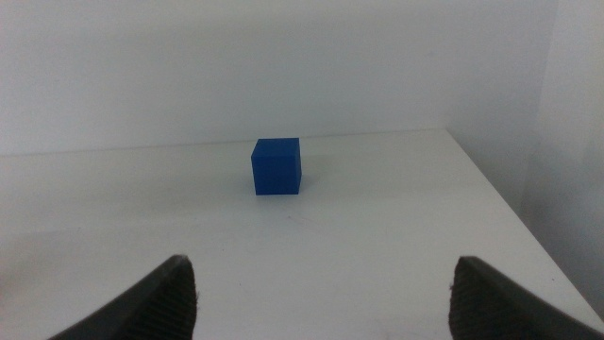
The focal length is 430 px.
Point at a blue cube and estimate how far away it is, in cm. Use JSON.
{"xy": [276, 165], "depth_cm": 47.5}
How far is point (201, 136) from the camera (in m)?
0.66
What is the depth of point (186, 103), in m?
0.64
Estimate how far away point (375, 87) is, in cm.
62.4
